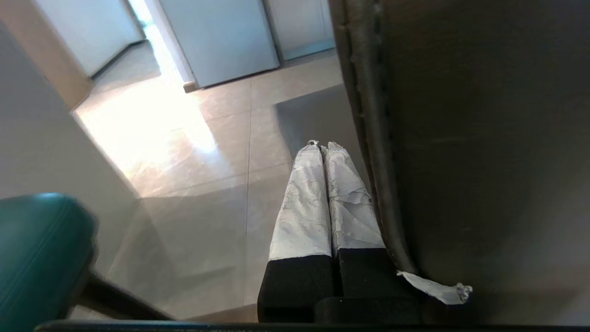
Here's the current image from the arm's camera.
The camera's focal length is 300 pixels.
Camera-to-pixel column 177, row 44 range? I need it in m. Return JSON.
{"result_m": 2.03}
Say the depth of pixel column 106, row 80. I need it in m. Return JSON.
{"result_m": 3.21}
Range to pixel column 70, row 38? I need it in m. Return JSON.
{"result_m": 3.39}
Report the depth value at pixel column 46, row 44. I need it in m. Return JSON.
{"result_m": 2.58}
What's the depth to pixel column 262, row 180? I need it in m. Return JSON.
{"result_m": 1.27}
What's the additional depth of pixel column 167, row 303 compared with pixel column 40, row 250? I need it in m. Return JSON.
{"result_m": 0.62}
